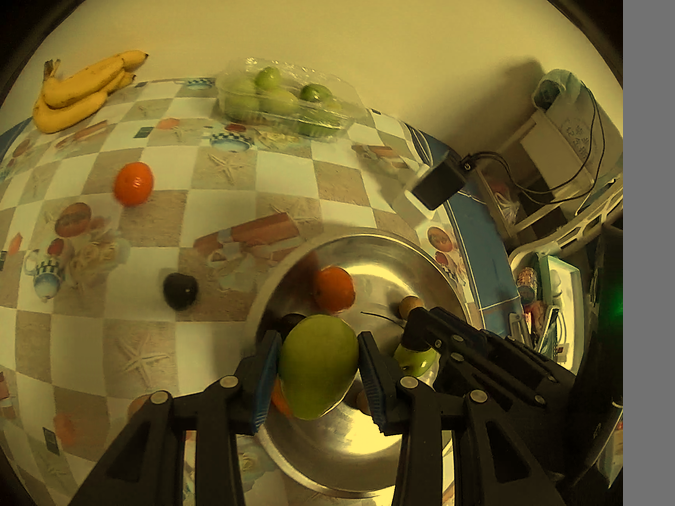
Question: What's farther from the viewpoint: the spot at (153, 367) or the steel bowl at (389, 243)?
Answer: The steel bowl at (389, 243)

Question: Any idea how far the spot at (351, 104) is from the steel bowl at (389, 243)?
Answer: 217 millimetres

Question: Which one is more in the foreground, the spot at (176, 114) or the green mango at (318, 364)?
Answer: The green mango at (318, 364)

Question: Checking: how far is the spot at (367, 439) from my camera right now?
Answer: 174 millimetres

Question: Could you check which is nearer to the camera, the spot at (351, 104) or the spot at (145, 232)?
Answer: The spot at (145, 232)

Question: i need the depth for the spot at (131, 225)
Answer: 164 millimetres

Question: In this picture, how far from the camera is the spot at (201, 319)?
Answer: 165 millimetres

